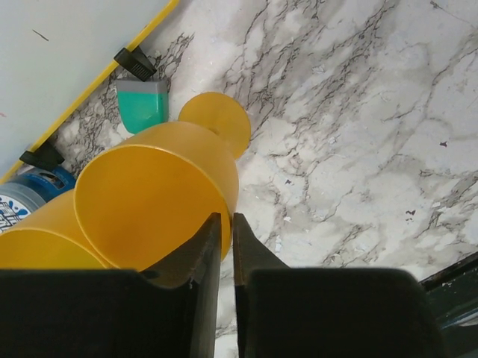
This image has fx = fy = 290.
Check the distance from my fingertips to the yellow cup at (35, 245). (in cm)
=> About 14.0 cm
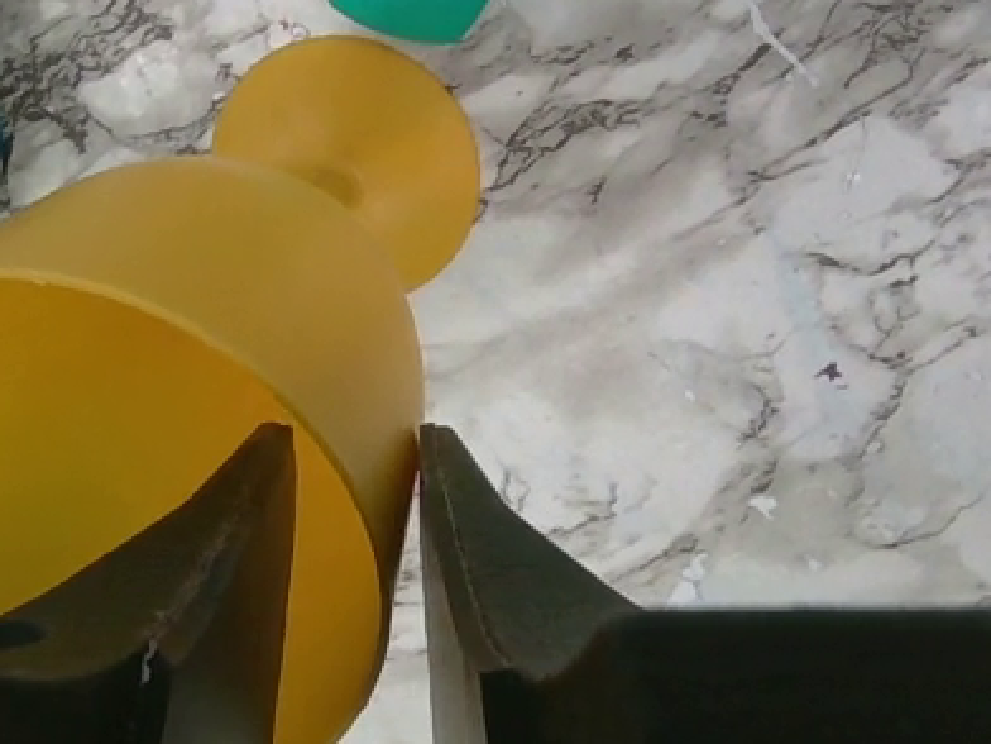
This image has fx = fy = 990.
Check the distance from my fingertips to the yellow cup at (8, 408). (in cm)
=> About 6.2 cm
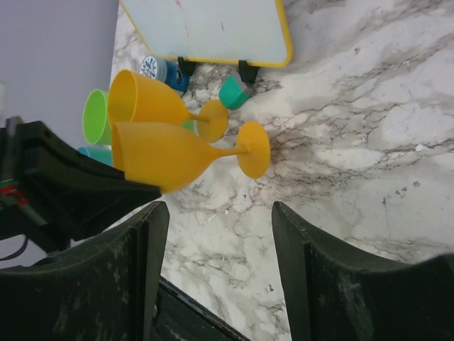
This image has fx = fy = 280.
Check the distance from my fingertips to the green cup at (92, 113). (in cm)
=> About 38.0 cm
